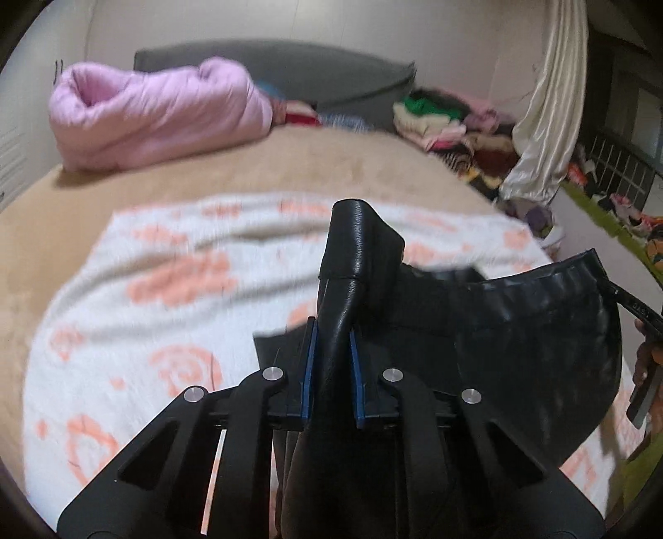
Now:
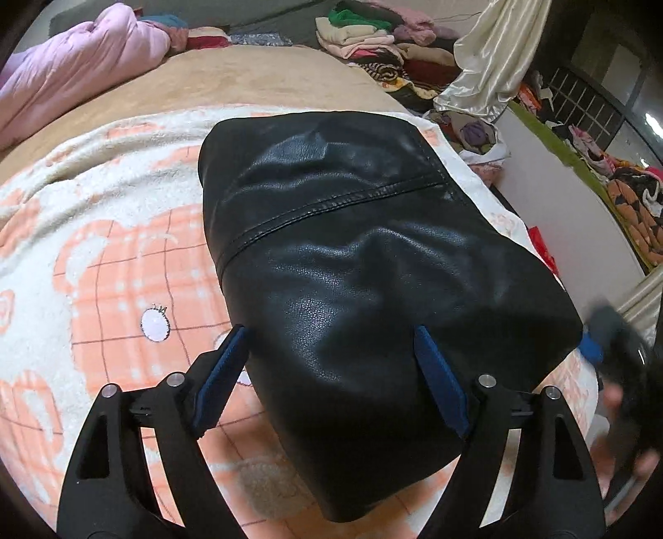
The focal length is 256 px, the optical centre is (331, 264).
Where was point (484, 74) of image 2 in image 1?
[540, 159]
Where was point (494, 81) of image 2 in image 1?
[548, 165]
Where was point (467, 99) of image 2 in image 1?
[527, 185]
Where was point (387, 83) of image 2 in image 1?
[461, 174]
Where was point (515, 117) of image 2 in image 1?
[566, 196]
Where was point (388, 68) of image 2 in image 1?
[463, 160]
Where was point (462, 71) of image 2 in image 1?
[521, 156]
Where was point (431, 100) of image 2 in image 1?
[497, 188]
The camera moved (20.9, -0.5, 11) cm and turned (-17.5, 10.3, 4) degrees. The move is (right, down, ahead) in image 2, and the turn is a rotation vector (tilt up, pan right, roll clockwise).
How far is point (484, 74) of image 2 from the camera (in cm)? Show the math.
In image 1: (540, 159)
Lens distortion: too large to triangulate
Depth by eye: about 104.8 cm
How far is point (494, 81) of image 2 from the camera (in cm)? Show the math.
In image 1: (548, 165)
Lens distortion: too large to triangulate
Depth by eye: about 104.7 cm
